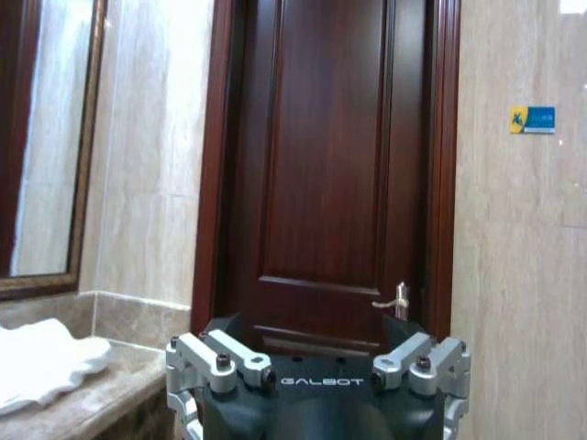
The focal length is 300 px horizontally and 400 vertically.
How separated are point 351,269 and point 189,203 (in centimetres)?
57.9

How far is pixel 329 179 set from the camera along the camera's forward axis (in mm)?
1046

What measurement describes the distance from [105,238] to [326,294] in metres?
0.795

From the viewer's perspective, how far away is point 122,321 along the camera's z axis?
1.006 m

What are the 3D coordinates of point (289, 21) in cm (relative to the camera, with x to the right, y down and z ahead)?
(-3.3, -55.4, 110.7)

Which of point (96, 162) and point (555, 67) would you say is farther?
point (96, 162)

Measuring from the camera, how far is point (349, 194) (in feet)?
3.386

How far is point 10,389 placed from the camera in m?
0.606

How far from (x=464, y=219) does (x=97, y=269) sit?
3.998 feet

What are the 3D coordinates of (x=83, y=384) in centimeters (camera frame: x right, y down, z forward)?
(-52.6, 30.1, 72.7)

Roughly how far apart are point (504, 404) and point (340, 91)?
0.875 meters

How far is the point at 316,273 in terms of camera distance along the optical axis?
1.032 metres

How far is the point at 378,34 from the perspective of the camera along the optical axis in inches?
41.39

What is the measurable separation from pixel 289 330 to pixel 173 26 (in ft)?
2.976

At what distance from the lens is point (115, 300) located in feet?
3.344

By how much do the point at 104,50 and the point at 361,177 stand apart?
99.5 cm

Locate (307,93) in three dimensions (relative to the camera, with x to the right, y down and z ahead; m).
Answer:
(0.034, -0.344, 1.078)

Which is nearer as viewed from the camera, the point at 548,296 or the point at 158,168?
the point at 548,296

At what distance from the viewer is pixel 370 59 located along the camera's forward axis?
105.1cm

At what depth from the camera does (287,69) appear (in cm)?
109.5
